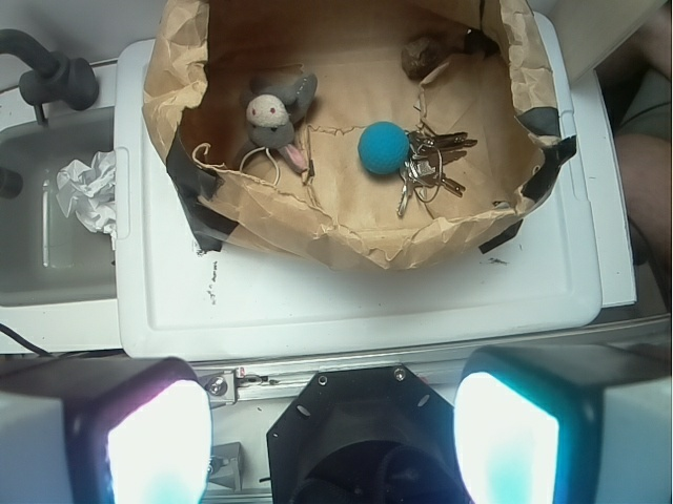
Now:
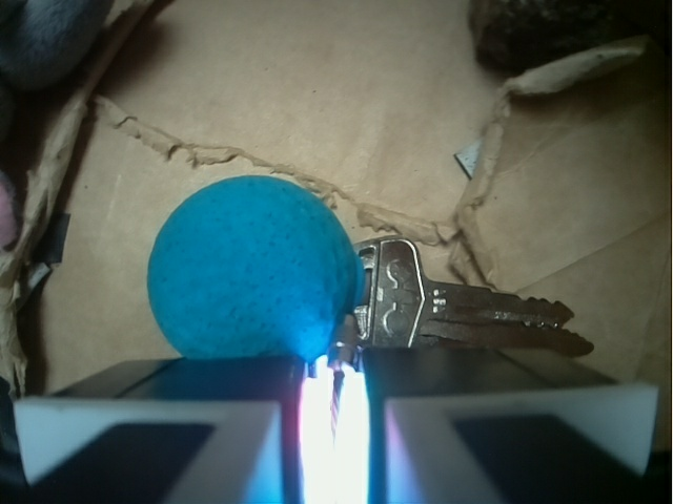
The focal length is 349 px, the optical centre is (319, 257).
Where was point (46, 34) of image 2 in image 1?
[304, 105]
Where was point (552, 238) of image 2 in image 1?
[448, 117]
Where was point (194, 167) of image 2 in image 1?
[343, 135]
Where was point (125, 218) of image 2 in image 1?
[329, 155]
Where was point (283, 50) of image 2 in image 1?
[355, 94]
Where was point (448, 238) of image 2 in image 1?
[421, 127]
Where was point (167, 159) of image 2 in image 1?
[335, 135]
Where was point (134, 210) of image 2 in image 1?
[331, 152]
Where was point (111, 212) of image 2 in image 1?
[324, 155]
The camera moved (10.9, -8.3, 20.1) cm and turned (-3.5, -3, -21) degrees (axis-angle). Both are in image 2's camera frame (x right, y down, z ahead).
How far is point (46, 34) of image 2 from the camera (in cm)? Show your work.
Same point in image 1: (304, 105)
Lens distortion: too large to triangulate
Depth by eye ≈ 6.8 cm
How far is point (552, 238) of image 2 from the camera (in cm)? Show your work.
Same point in image 1: (448, 117)
Lens distortion: too large to triangulate
Depth by eye ≈ 8.2 cm
